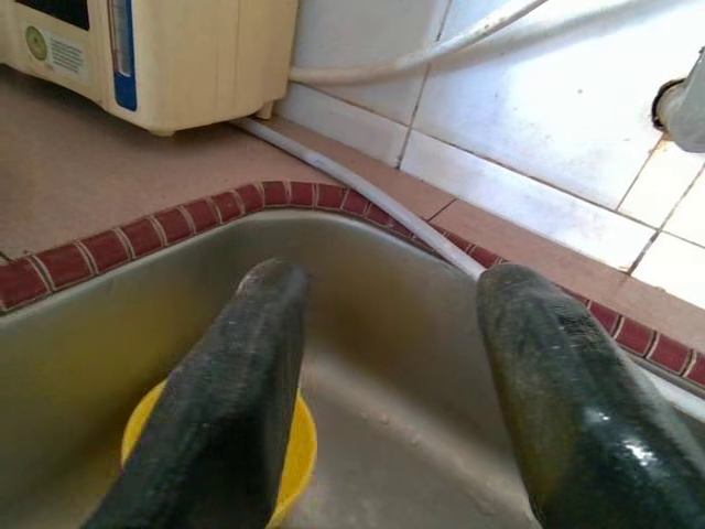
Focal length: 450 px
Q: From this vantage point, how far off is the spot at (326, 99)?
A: Approximately 383 millimetres.
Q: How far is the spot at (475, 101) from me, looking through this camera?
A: Roughly 327 millimetres from the viewpoint.
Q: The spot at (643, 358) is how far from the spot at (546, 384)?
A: ~233 millimetres
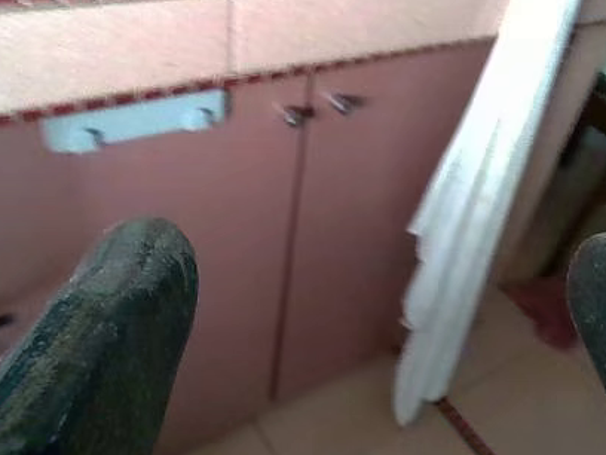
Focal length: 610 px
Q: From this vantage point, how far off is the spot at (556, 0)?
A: Approximately 552 millimetres.
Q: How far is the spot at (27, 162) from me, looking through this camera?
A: Roughly 477 millimetres from the viewpoint.
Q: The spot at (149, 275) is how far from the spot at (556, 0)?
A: ~583 millimetres
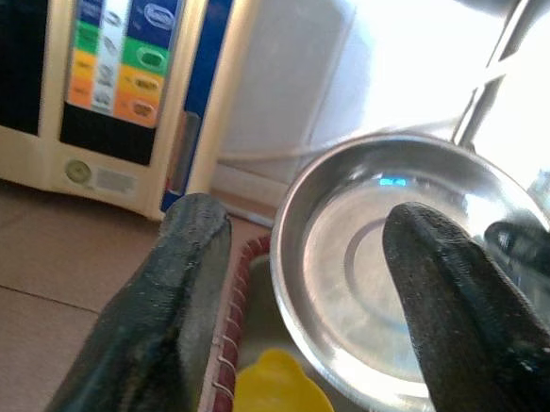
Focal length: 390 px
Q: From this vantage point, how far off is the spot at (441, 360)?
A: Approximately 71 millimetres.
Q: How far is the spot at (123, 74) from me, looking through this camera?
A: Roughly 283 millimetres from the viewpoint.
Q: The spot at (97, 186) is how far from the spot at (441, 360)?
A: ~304 millimetres
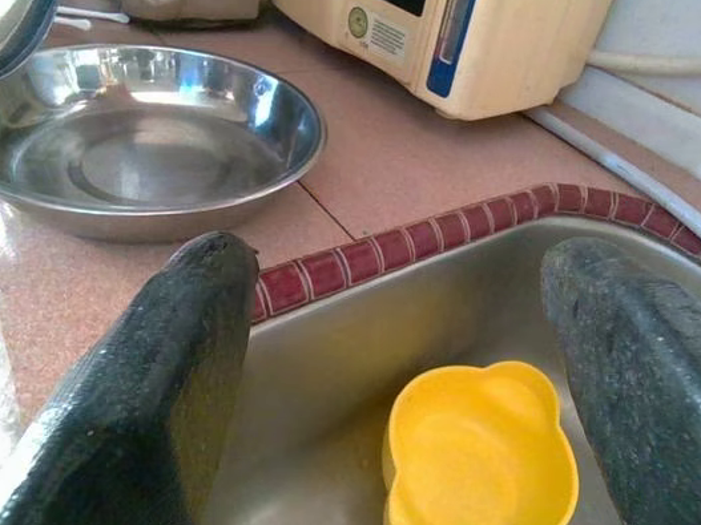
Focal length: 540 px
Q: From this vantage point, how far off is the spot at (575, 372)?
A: Approximately 86 millimetres.
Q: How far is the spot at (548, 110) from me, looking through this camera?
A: Roughly 402 millimetres from the viewpoint.
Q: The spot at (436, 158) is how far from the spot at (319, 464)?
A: ~191 millimetres
